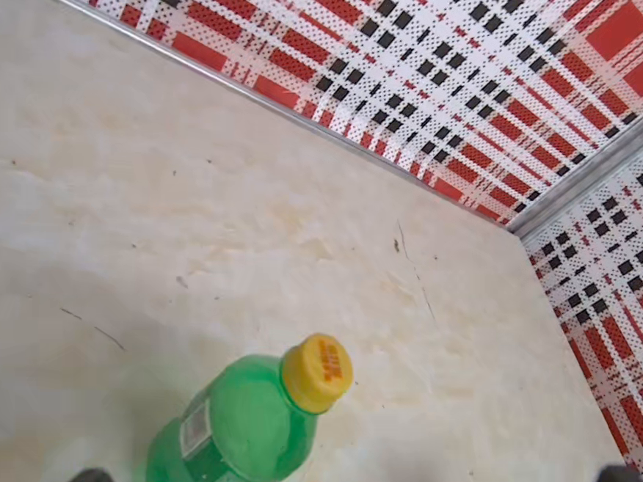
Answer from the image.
Input: If a slot were just wide enough for the green bottle at <235, 449> to pass through, could the yellow cap at <319, 372> pass through it too?
Output: Yes.
Input: In pixel coordinates with the origin at the top-left and y increasing downward, which has the larger y value: the green bottle at <235, 449> or the yellow cap at <319, 372>?
Output: The green bottle.
Input: If the photo is revealed on screen with a downward wipe, which of the green bottle at <235, 449> or the yellow cap at <319, 372> shows up first?
Output: The yellow cap.
